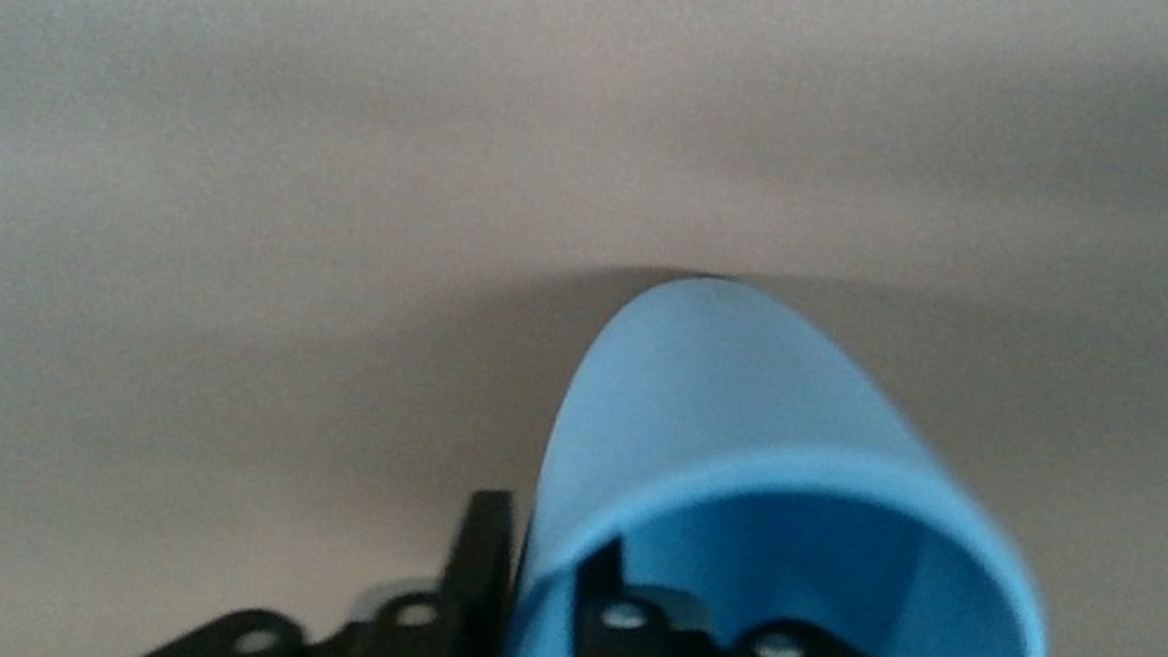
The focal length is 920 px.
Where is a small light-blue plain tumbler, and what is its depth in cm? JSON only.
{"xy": [837, 552], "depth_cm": 19.8}
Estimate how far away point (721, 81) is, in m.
0.206
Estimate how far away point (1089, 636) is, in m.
0.251
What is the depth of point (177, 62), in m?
0.206
